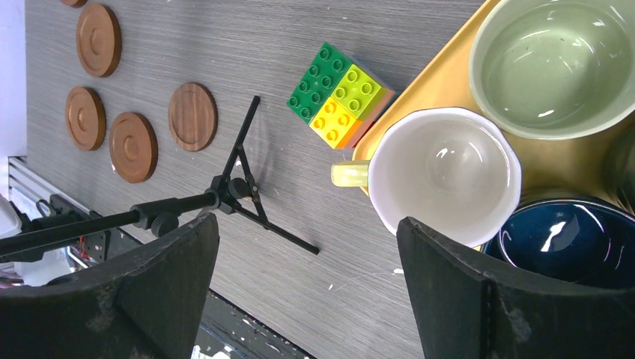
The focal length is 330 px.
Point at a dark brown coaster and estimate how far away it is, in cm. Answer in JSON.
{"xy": [84, 106], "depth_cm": 54.4}
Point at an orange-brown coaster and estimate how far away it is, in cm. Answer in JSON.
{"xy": [192, 115], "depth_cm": 42.6}
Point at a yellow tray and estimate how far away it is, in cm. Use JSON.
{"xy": [561, 164], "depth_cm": 24.4}
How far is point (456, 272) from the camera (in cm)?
8.9
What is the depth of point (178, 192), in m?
0.47
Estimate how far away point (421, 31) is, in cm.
28.2
